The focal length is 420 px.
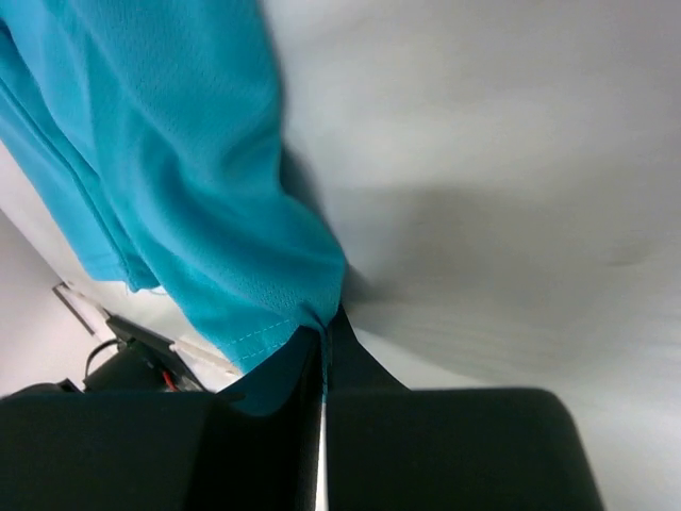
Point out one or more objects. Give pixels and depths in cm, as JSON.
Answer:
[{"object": "cloth", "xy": [181, 160], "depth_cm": 12.1}, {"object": "hem", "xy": [259, 343], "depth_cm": 15.6}]

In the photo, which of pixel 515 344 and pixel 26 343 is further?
pixel 26 343

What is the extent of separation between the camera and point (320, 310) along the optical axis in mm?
128

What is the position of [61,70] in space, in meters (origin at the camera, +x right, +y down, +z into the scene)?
(-0.101, -0.068, 0.148)

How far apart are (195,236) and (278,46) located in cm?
6.1

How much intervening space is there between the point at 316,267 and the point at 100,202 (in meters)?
0.135

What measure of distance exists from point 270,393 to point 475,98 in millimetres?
64

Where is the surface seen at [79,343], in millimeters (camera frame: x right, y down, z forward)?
(-416, 133, 654)

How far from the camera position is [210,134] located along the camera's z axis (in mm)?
109

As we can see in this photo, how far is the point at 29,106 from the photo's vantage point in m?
0.188

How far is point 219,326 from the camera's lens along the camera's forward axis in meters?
0.161

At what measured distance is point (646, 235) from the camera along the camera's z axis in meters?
0.070

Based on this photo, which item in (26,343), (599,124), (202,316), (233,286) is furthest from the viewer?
(26,343)

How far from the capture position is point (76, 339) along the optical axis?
0.651 metres

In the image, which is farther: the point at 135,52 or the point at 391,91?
the point at 135,52

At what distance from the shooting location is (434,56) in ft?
0.240

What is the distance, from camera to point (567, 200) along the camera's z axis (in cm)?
7.4

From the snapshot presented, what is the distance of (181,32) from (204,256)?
0.198ft
